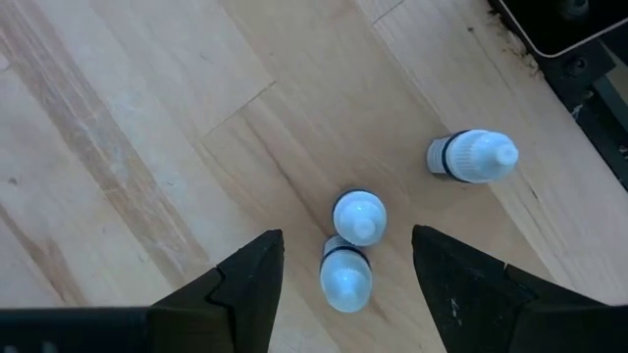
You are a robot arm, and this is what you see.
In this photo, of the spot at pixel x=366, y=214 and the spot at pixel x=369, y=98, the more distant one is the spot at pixel x=369, y=98.
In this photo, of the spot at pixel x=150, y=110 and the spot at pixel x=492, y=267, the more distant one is the spot at pixel x=150, y=110.
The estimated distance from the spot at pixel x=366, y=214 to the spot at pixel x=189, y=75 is 100 mm.
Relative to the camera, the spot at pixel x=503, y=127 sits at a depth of 132 mm.
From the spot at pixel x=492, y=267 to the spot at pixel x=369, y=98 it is 84 mm.
